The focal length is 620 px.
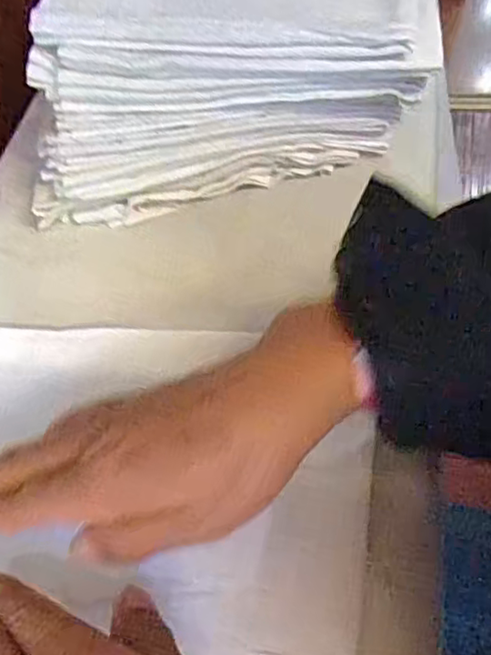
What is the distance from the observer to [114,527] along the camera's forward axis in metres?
0.26

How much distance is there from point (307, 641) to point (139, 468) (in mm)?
126

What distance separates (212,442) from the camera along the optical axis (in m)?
0.25

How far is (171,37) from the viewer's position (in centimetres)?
46.4

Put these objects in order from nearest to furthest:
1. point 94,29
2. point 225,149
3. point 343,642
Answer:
1. point 343,642
2. point 94,29
3. point 225,149

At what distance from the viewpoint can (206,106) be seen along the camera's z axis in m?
0.49

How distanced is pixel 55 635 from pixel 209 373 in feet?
0.41

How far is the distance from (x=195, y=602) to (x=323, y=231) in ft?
1.11

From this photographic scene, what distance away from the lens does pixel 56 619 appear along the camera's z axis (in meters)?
0.26

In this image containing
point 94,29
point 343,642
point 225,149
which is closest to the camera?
point 343,642

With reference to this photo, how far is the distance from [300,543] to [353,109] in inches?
13.15

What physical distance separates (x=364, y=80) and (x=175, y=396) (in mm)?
309

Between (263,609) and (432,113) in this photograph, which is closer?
(263,609)

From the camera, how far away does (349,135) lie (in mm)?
518

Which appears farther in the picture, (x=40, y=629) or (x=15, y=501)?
(x=15, y=501)

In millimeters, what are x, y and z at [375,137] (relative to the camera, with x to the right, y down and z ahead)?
(107, -155, 522)

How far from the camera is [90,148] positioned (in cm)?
49.8

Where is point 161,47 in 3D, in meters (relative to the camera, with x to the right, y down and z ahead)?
(-0.058, -0.196, 0.467)

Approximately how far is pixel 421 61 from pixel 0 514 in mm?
398

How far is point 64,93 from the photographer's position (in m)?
0.48

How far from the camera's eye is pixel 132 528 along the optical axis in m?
0.26

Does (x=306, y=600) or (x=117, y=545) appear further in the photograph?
(x=306, y=600)

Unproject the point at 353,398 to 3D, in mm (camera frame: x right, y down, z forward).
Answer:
(45, 30, 258)
